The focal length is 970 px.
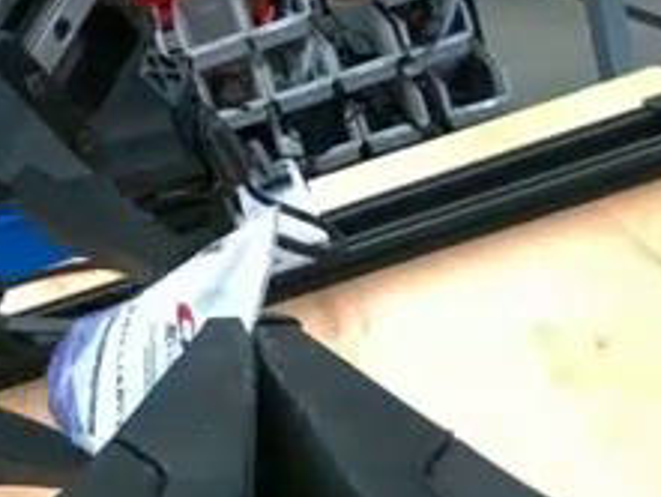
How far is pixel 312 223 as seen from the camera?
0.659 meters

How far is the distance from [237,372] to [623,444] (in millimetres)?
387

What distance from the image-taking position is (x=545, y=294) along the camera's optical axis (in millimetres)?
563

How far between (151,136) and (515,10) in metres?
3.428

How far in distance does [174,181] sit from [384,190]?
17.8cm

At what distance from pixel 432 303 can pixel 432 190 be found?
117mm

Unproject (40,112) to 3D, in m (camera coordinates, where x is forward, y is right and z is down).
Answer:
(0.230, -0.072, -0.034)

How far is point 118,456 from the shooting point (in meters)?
0.070

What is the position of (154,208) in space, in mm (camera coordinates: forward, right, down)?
(596, -111, -25)

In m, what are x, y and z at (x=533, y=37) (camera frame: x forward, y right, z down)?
(3.466, 0.681, -0.731)

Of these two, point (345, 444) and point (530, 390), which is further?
point (530, 390)

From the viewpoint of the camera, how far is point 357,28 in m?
2.189

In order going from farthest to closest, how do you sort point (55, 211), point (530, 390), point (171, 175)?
1. point (171, 175)
2. point (530, 390)
3. point (55, 211)

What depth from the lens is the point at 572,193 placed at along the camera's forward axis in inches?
25.25

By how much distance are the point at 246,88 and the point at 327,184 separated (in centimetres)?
148.4

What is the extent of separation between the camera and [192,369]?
0.293 ft

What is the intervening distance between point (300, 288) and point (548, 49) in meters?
2.886

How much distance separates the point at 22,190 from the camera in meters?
0.221

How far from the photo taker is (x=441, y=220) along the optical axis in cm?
63.9

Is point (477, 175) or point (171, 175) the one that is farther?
point (477, 175)

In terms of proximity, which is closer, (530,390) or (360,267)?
(530,390)

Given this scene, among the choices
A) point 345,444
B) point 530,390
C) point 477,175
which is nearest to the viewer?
point 345,444

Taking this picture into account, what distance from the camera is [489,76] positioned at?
2.262m
